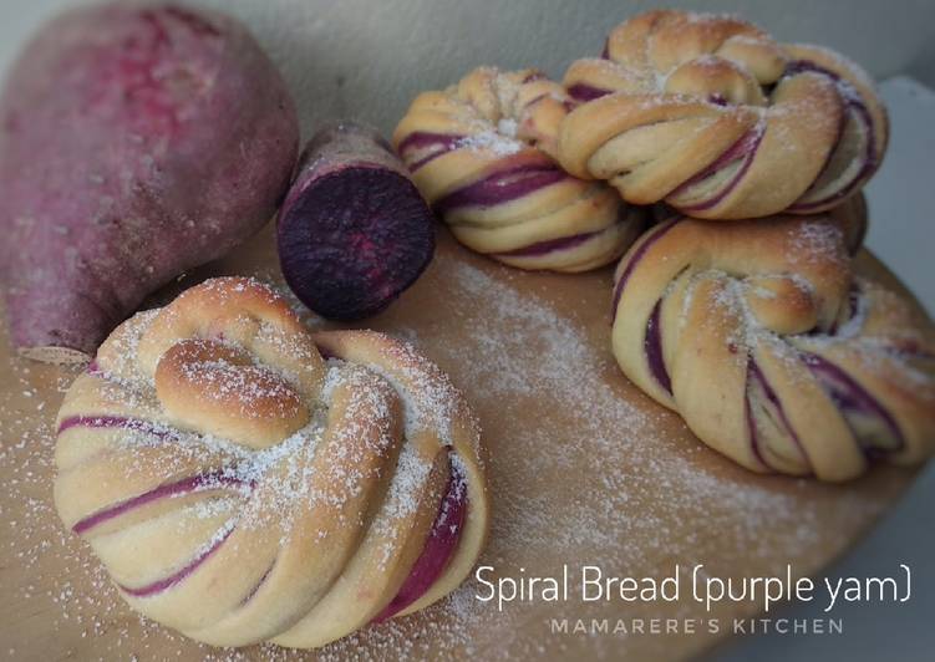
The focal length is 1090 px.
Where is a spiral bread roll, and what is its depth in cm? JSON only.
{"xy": [268, 472], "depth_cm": 24.5}
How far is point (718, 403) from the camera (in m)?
0.281
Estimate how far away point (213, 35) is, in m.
0.170
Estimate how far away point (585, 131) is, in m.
0.308
